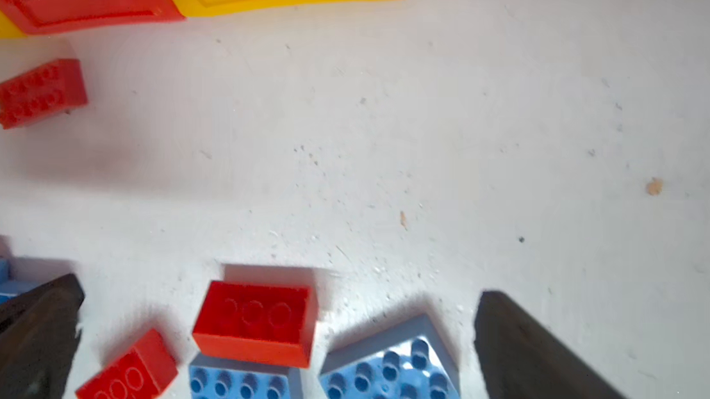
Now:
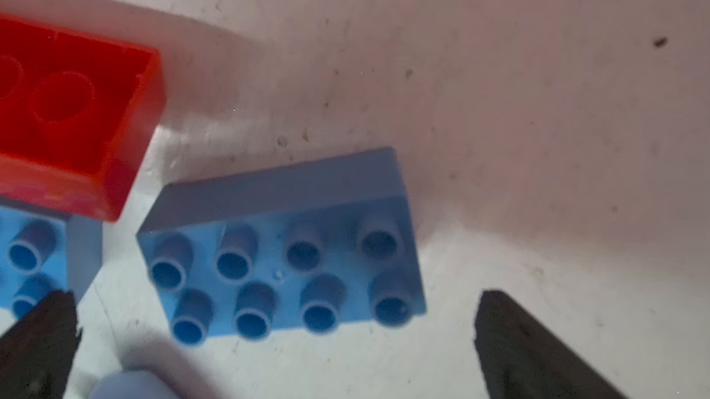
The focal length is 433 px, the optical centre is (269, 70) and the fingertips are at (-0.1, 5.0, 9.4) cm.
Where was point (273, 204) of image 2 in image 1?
[376, 350]
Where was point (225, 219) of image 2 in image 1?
[356, 361]
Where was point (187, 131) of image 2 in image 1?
[331, 322]
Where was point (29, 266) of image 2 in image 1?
out of view
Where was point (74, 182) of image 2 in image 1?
[291, 348]
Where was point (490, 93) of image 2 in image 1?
[459, 277]
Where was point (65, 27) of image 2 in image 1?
[273, 283]
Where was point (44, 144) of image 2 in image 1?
[277, 334]
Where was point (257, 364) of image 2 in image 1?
out of view
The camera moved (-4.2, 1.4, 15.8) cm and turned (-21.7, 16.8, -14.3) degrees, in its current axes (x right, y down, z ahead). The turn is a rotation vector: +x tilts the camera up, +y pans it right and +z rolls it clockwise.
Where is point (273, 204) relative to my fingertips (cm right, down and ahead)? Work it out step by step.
Same point in image 1: (376, 350)
Lens distortion: small, but non-square pixels can throw off triangulation
Depth by eye: about 9.9 cm
Right of the camera: about 0.1 cm
Down from the camera: about 2.9 cm
From the fingertips = (right, down, depth) - fingertips = (0.1, 2.9, 9.9) - (-0.1, 5.0, 9.4) = (0.2, -2.1, 0.5) cm
Is that point where the fingertips would close? maybe
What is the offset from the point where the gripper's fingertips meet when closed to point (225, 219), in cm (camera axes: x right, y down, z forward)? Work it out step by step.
Same point in image 1: (356, 361)
Lens distortion: small, but non-square pixels can throw off triangulation
Depth by eye: about 9.9 cm
Right of the camera: about -1.0 cm
Down from the camera: about 3.2 cm
From the fingertips = (right, down, depth) - fingertips = (-1.0, 3.2, 9.9) - (-0.1, 5.0, 9.4) = (-0.9, -1.8, 0.5) cm
Is that point where the fingertips would close? maybe
